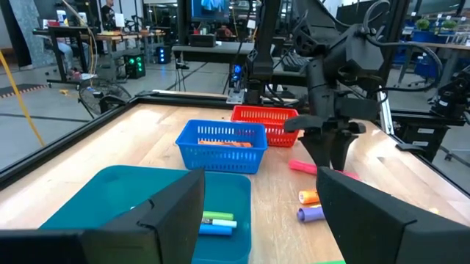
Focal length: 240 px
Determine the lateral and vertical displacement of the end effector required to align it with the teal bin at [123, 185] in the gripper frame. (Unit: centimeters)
15.7 cm left, then 11.0 cm down
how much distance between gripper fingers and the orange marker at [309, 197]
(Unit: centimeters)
26.6 cm
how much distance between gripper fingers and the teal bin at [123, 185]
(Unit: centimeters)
25.3 cm
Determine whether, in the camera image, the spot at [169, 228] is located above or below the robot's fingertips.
below
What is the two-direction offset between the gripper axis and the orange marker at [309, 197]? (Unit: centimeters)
9.5 cm right, then 15.0 cm down
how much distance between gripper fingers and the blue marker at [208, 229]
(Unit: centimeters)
19.7 cm
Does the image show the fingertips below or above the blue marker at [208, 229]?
above
